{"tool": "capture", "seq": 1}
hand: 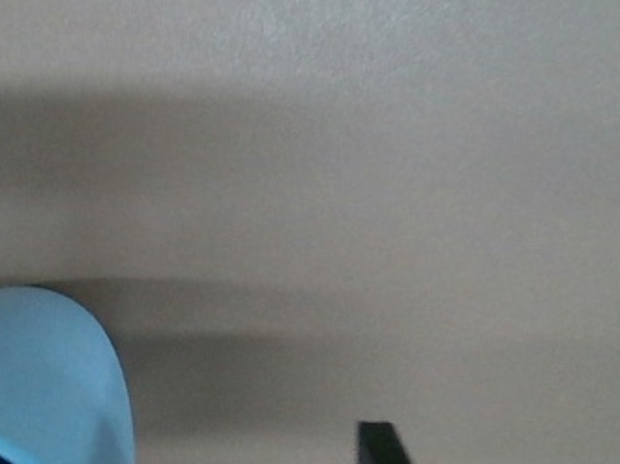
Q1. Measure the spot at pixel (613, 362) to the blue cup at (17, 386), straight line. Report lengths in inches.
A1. 7.0in

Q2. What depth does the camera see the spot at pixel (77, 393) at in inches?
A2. 6.0in

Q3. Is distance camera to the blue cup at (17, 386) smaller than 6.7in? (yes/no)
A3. yes

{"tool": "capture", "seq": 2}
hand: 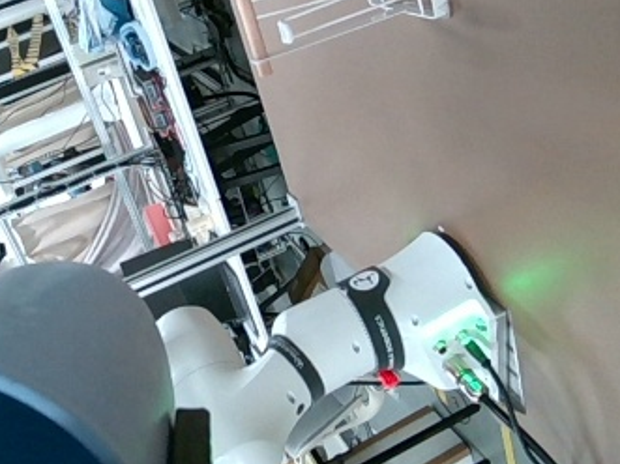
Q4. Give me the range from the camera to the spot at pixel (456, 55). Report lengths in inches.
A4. 29.6in

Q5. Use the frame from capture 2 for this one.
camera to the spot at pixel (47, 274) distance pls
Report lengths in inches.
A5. 6.7in

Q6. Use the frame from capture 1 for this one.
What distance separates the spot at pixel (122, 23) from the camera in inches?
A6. 7.5in

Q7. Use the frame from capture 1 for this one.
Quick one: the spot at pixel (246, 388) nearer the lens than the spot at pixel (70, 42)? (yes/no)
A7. no

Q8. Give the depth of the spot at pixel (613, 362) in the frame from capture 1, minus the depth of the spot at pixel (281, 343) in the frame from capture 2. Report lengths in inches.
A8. -23.8in

